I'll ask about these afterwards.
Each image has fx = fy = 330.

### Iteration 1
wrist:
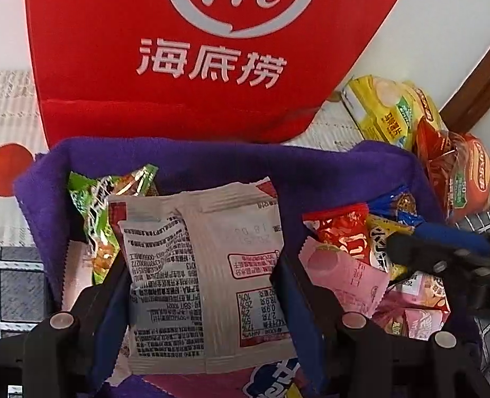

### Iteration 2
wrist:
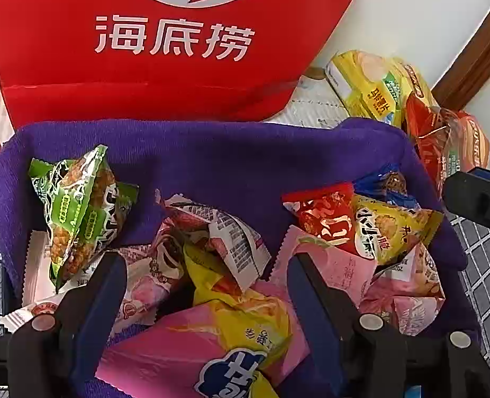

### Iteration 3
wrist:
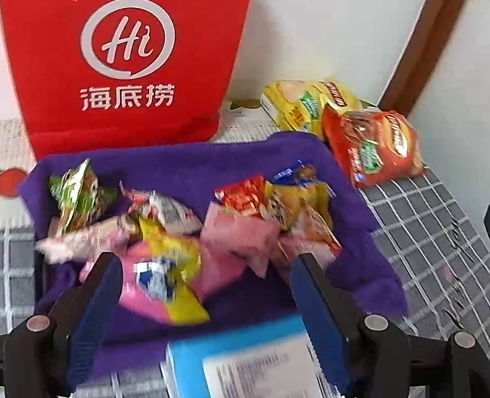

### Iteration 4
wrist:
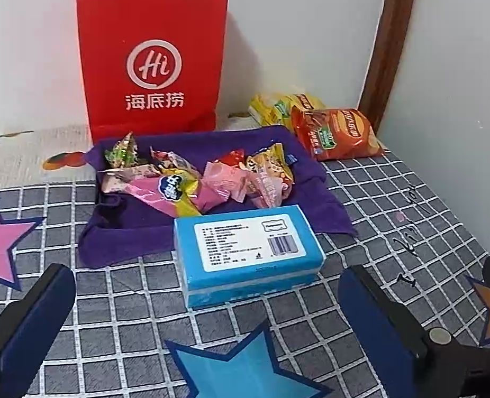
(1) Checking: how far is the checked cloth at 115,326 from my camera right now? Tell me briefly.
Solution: 30.6 centimeters from the camera.
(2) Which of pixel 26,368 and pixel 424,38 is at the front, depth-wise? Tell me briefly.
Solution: Going with pixel 26,368.
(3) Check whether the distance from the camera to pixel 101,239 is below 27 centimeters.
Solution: No
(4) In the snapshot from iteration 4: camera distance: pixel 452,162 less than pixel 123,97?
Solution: No
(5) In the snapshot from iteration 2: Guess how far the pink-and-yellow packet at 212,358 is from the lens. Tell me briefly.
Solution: 12.1 centimeters from the camera.
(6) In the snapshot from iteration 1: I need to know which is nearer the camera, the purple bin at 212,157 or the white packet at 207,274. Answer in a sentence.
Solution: The white packet is the nearer one.
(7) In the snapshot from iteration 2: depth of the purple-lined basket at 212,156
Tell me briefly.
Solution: Close to 22.2 centimeters.
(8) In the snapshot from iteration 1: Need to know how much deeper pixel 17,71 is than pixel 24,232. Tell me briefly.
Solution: About 6.1 centimeters further away.
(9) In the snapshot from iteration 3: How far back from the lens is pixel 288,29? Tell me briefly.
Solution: Estimated at 44.3 centimeters.
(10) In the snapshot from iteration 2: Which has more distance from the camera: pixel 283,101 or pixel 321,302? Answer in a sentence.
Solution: Pixel 283,101 is more distant.
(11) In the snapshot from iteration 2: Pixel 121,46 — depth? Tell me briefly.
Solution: Roughly 16.3 centimeters from the viewpoint.
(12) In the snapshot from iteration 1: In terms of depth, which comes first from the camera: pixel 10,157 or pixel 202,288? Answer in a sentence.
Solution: The closer one is pixel 202,288.
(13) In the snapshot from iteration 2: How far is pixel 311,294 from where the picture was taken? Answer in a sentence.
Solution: The camera is 9.8 centimeters from pixel 311,294.
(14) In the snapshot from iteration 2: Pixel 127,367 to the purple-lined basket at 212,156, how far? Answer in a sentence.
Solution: It's about 14.8 centimeters.
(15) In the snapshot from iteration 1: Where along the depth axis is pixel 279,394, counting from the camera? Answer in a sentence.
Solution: Pixel 279,394 sits about 13.2 centimeters away.
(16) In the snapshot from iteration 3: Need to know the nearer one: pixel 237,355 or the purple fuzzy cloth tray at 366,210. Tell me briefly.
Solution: Closer: pixel 237,355
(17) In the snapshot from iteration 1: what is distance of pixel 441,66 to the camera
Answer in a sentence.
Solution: The depth is 45.0 centimeters.
